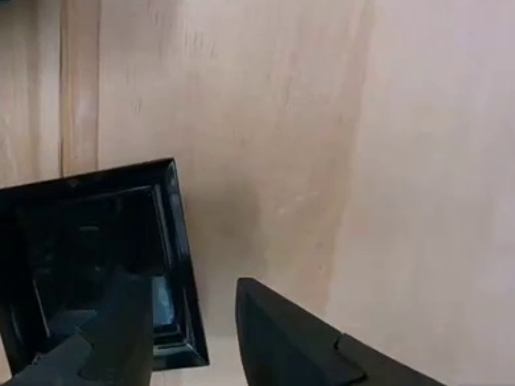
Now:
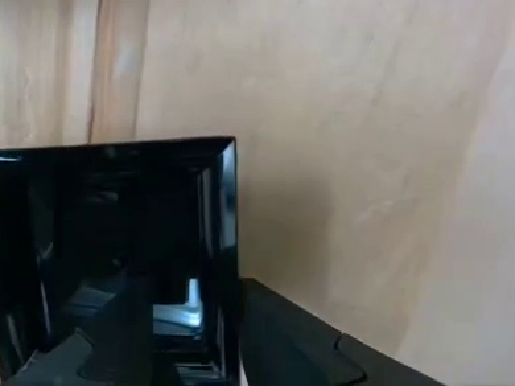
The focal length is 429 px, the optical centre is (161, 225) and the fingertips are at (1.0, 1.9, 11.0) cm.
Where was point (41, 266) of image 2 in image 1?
[37, 280]
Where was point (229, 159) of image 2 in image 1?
[172, 176]
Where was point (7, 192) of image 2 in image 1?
out of view
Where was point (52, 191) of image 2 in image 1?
[38, 216]
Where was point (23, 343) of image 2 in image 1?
[22, 343]
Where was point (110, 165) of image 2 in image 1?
[81, 191]
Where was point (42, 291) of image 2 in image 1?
[34, 298]
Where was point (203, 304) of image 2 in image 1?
[171, 292]
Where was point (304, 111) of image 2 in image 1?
[226, 134]
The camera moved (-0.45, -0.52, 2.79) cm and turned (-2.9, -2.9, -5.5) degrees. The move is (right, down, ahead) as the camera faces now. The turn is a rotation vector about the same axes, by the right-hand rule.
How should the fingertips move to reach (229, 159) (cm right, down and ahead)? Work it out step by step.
Same point in image 1: (172, 176)
Lens distortion: small
Without the rotation = (172, 176) rotated by (2.9, 2.9, 5.5) degrees = (200, 156)
Parallax in x = 200 - 229 = -29 px
Pixels from centre = 200 - 161 = 39 px
Depth = (focal length · move right - pixels from centre · move ahead) / parallax = (429 · (-0.45) - 39 · 2.79) / (-29) = (-193.05 - 108.81) / (-29) = -301.86 / (-29) = 10.4 cm
Right of the camera = (x - centre x) · depth / focal length = (229 - 161) · 10.4 / 429 = 1.6 cm
Down from the camera = (y - centre y) · depth / focal length = (159 - 225) · 10.4 / 429 = -1.6 cm
From the fingertips = (right, down, depth) - fingertips = (1.6, -1.6, 10.4) - (1.0, 1.9, 11.0) = (0.6, -3.5, -0.6) cm
If I closed now, would that point be between the fingertips? no
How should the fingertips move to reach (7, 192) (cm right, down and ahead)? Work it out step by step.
Same point in image 1: out of view, so can't triangulate
Depth by eye ≈ 10.8 cm
Right of the camera = (x - centre x) · depth / focal length = (7 - 161) · 10.8 / 429 = -3.9 cm
Down from the camera = (y - centre y) · depth / focal length = (192 - 225) · 10.8 / 429 = -0.8 cm
From the fingertips = (right, down, depth) - fingertips = (-3.9, -0.8, 10.8) - (1.0, 1.9, 11.0) = (-4.9, -2.7, -0.2) cm
If I closed now, would that point be between the fingertips? no
